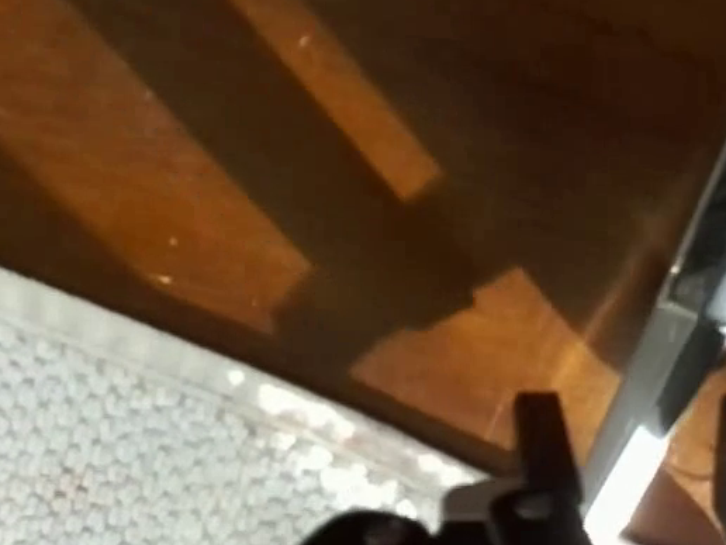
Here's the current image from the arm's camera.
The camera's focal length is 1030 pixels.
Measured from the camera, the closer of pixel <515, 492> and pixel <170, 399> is pixel <515, 492>.
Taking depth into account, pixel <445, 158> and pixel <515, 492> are five centimetres apart.
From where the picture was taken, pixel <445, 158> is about sixteen centimetres away.
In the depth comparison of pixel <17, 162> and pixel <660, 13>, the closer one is pixel <660, 13>.
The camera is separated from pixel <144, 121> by sixteen centimetres.
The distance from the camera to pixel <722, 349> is sixteen centimetres.
